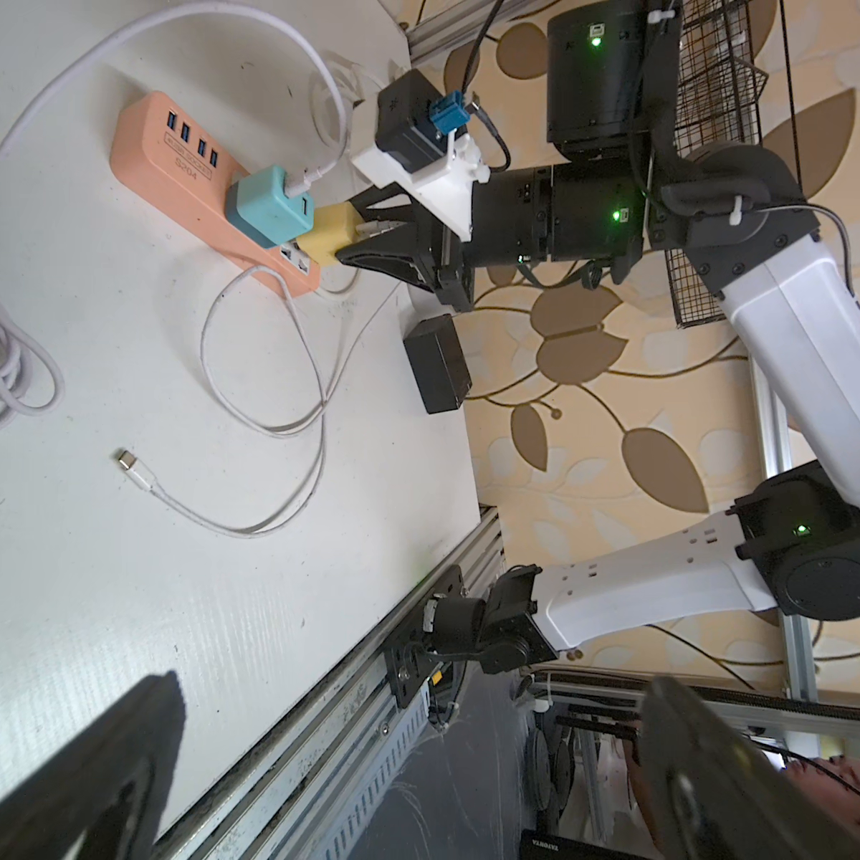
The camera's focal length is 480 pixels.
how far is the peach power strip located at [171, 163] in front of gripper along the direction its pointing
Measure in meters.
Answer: I'd say 0.262 m.
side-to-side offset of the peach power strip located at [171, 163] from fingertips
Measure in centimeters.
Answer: Roughly 14.3 cm to the left.
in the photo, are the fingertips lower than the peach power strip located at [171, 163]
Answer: Yes.
